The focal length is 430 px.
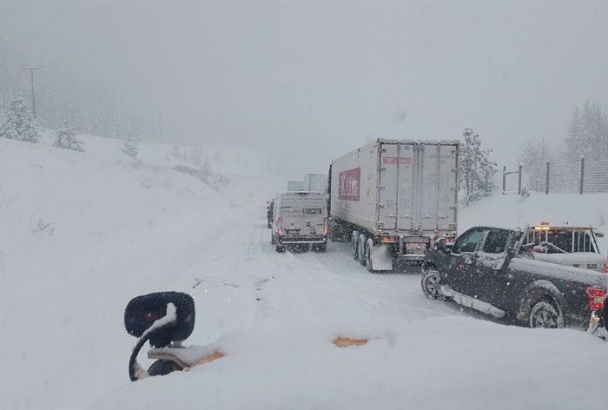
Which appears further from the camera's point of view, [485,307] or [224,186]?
[224,186]

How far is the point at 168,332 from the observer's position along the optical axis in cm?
231

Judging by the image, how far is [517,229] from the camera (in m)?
7.64

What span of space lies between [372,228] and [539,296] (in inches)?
272

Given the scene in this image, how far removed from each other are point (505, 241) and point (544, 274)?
1.21 m

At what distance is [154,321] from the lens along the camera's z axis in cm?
229

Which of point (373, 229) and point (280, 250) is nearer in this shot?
point (373, 229)

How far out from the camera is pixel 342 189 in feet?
62.4

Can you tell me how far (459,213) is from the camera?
28750mm

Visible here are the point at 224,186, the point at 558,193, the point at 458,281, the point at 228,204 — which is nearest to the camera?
the point at 458,281

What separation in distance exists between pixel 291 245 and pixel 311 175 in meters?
11.9

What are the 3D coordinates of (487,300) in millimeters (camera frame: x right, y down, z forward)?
(3431, 1777, 7992)

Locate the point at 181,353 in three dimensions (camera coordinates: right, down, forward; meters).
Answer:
(-0.69, 0.83, 2.39)

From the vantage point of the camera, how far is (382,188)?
517 inches

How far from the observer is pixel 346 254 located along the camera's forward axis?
689 inches

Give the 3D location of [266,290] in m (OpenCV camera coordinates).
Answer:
(-0.92, 2.09, 10.46)

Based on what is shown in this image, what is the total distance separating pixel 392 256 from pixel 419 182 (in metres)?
2.43

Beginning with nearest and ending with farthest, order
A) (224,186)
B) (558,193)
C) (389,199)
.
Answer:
(389,199)
(558,193)
(224,186)

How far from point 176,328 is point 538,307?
6287 mm

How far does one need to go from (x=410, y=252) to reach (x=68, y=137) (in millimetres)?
53512

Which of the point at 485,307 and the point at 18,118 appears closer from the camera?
the point at 485,307

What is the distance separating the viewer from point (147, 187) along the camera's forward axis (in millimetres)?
29422

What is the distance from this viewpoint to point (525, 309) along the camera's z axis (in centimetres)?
706
